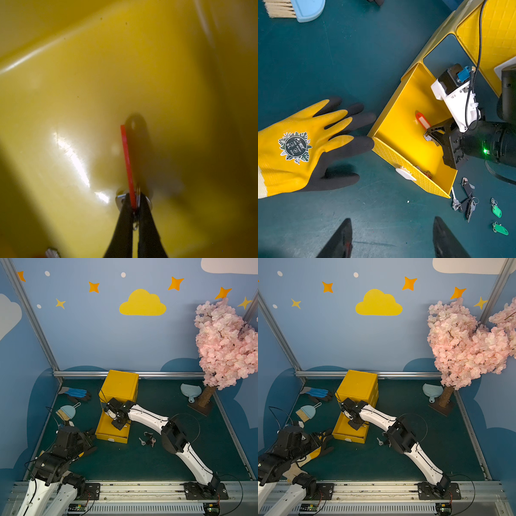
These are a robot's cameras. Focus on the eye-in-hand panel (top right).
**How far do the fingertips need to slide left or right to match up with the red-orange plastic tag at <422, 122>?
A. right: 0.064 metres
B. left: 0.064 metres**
A

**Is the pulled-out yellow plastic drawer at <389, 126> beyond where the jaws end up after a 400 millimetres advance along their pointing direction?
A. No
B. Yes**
A

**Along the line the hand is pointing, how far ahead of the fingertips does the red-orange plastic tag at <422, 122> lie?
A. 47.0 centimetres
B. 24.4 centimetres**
B

